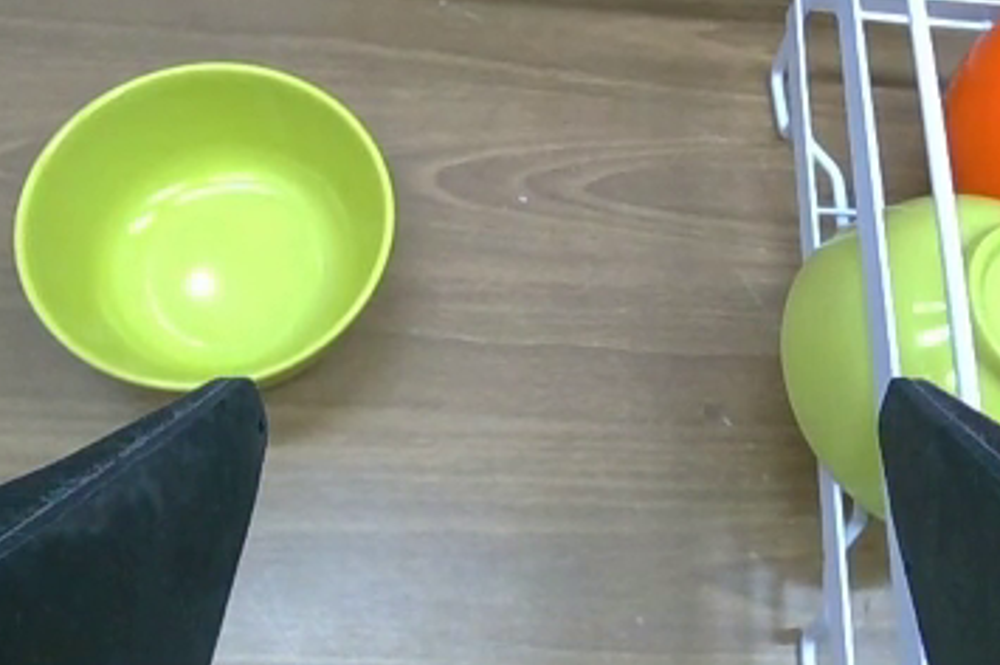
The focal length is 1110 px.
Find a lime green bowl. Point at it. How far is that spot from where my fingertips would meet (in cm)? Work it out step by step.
Where the fingertips would meet: pixel (568, 409), depth ≈ 14.9 cm
Lime green bowl: pixel (204, 226), depth ≈ 38.1 cm
Forward = object depth − fingertip depth = 38.1 − 14.9 = 23.2 cm
Right of the fingertips ≈ -13.6 cm
Down from the fingertips ≈ -3.4 cm
Distance = √(forward² + right² + down²) = √(23.2² + (-13.6)² + (-3.4)²) = 27.1 cm
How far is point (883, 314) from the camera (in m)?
0.297
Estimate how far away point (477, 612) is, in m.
0.354
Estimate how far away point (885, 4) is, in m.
0.415
